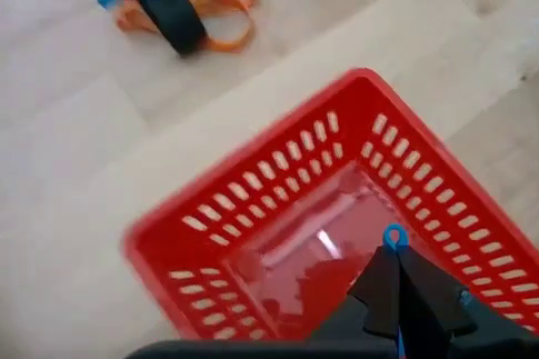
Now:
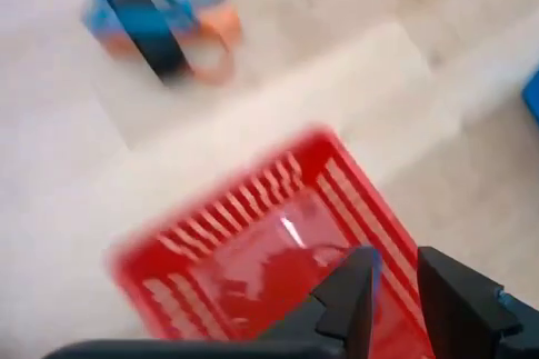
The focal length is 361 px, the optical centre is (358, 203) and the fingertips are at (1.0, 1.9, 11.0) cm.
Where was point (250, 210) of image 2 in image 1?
[285, 184]
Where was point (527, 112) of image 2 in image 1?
out of view
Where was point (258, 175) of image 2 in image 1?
[292, 135]
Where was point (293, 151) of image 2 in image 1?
[333, 105]
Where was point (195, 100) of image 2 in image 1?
[217, 73]
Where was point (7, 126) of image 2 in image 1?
[6, 128]
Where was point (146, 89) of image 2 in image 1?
[164, 65]
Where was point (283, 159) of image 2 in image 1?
[322, 116]
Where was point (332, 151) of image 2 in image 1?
[382, 102]
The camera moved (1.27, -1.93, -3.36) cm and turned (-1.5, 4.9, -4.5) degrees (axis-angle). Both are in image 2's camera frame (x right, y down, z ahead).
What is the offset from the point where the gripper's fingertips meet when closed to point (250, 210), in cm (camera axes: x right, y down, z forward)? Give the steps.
Match in image 1: (285, 184)
Lens distortion: small
Corrected for the turn = (285, 184) rotated by (1.5, -4.9, 4.5) degrees = (254, 167)
Shift in y = 167 - 210 = -43 px
Pixels from centre = 167 - 203 = -36 px
Depth = (focal length × move down - pixels from centre × move ahead) / shift = (361 × (-1.93) - (-36) × (-3.36)) / (-43) = (-696.73 - 120.96) / (-43) = -817.69 / (-43) = 19.0 cm
Right of the camera = (x - centre x) × depth / focal length = (250 - 358) × 19.0 / 361 = -5.7 cm
Down from the camera = (y - centre y) × depth / focal length = (210 - 203) × 19.0 / 361 = 0.4 cm
From the fingertips = (right, down, depth) - fingertips = (-5.7, 0.4, 19.0) - (1.0, 1.9, 11.0) = (-6.7, -1.5, 8.0) cm
Between the fingers? no
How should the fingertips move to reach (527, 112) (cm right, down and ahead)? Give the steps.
Match in image 1: out of view, so can't triangulate
Estimated depth ≈ 26.5 cm
Right of the camera = (x - centre x) × depth / focal length = (527 - 358) × 26.5 / 361 = 12.4 cm
Down from the camera = (y - centre y) × depth / focal length = (112 - 203) × 26.5 / 361 = -6.7 cm
From the fingertips = (right, down, depth) - fingertips = (12.4, -6.7, 26.5) - (1.0, 1.9, 11.0) = (11.4, -8.6, 15.5) cm
Between the fingers? no
